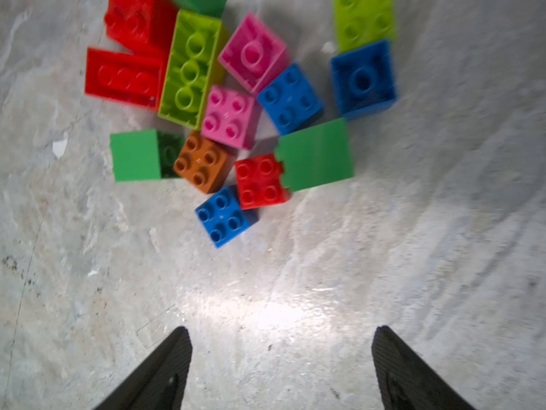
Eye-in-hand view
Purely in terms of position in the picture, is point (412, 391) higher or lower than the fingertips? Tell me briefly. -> In the picture, point (412, 391) appears lower than the fingertips.
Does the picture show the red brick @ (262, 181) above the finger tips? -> Yes.
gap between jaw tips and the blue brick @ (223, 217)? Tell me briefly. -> About 9.4 centimeters straight-line.
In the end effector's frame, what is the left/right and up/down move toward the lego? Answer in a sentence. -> You'd go 3.4 centimeters left and 6.7 centimeters up.
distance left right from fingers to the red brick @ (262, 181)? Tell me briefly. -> Estimate: 1.1 centimeters left.
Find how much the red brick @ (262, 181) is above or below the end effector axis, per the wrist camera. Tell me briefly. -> Around 3.0 centimeters up, I think.
